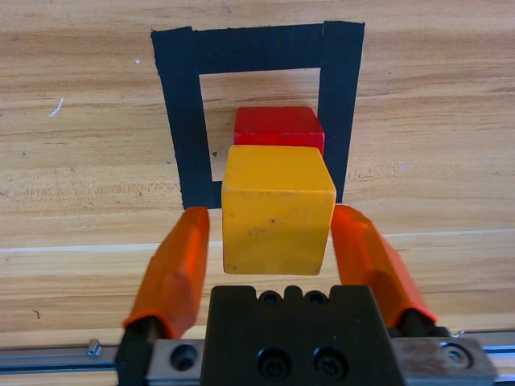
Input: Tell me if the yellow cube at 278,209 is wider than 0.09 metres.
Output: no
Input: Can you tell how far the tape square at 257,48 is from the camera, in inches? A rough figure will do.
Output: Around 6 inches.
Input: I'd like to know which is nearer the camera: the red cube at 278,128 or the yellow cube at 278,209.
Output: The yellow cube is in front.
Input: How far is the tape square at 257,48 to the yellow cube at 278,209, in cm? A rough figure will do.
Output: Around 9 centimetres.
